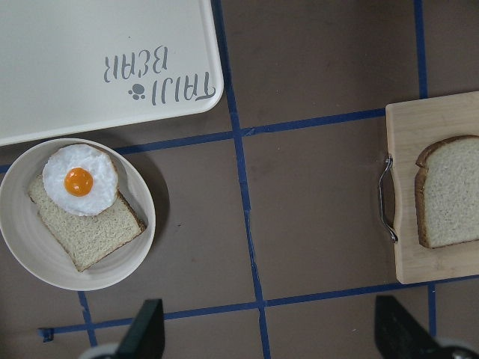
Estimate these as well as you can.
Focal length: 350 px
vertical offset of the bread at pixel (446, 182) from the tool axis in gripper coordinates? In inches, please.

Move 0.9 inches up.

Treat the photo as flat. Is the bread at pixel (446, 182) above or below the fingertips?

In the photo, the bread at pixel (446, 182) is above the fingertips.

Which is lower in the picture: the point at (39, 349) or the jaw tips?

In the picture, the point at (39, 349) appears lower than the jaw tips.

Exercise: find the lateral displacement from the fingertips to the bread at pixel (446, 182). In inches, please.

9.4 inches right, roughly.

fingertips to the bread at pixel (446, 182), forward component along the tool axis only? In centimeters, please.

Around 27.2 centimeters to go.

